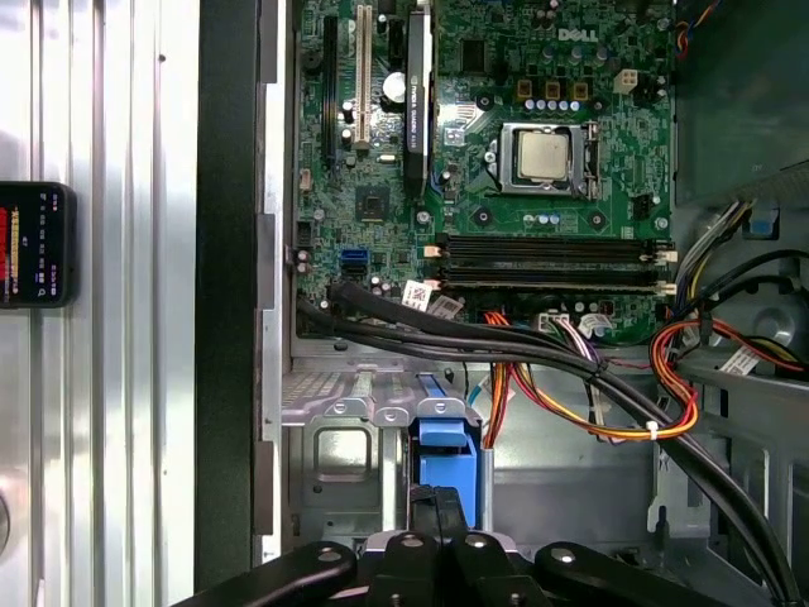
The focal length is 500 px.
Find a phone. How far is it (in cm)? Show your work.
Pixel: (37, 244)
Opposite edges: (38, 182), (38, 307)
Span in pixels = 307 - 182 = 125 px
Real span: about 7.9 cm
Distance = focal length * real span / span in pixels = 500 * 7.9 / 125 = 31.6 cm
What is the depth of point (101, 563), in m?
0.331
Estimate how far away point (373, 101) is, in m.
0.313
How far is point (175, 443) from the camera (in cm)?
33.1
